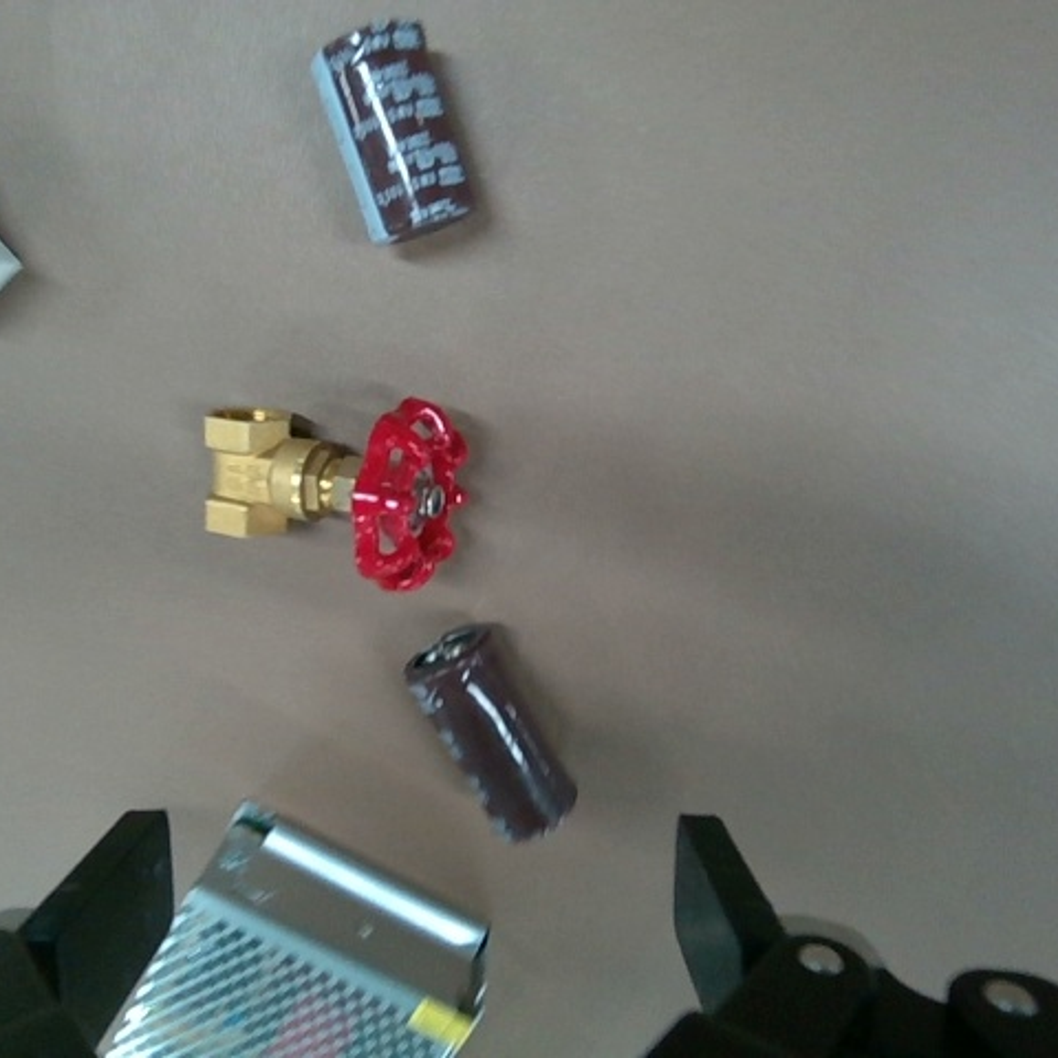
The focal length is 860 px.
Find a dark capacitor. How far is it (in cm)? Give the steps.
Location: (492, 732)
Endpoints: (441, 637), (541, 833)
Apparent size = √((541 - 441)² + (833 - 637)²) = 220 px
True size ≈ 6.6 cm
Depth = focal length × true size / apparent size = 860 × 6.6 / 220 = 25.8 cm
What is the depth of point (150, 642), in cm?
28.3
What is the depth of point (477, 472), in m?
0.26
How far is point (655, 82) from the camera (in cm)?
22.2
